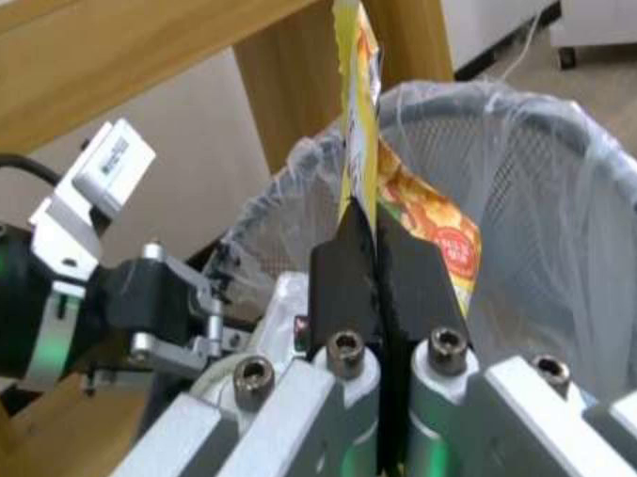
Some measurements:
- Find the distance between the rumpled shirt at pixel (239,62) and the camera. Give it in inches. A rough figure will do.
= not in view
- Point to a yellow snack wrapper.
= (361,129)
